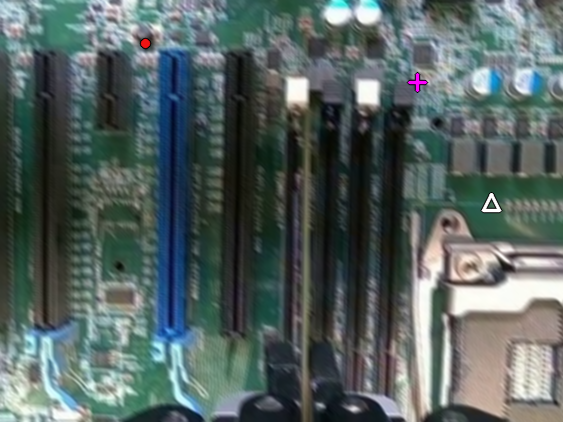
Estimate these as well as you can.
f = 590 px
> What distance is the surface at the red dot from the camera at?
Roughly 7 inches
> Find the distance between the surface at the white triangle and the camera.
Roughly 7 inches
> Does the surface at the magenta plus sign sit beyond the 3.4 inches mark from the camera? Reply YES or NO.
YES
